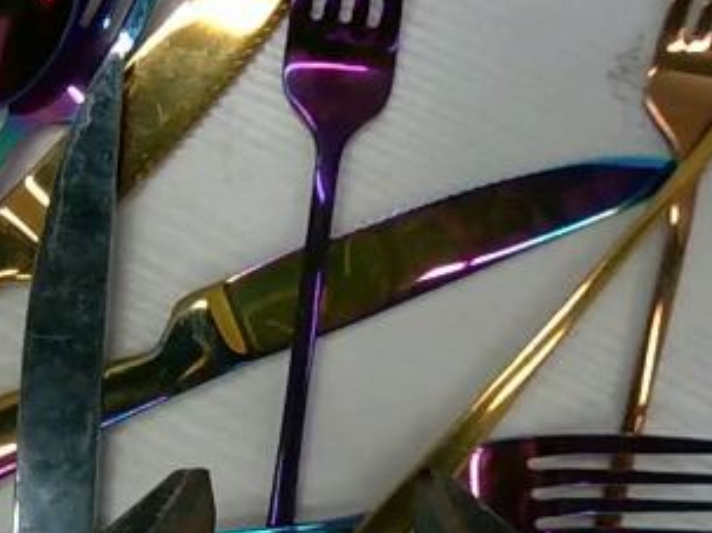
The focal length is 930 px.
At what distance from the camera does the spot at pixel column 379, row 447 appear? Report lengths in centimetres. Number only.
20.4

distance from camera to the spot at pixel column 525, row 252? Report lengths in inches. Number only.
8.1

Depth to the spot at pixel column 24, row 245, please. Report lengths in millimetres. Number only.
198

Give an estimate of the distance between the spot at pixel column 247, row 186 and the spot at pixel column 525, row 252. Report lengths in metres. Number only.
0.062

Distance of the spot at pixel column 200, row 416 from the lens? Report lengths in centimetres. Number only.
20.2

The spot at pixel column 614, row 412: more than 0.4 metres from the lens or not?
Nope

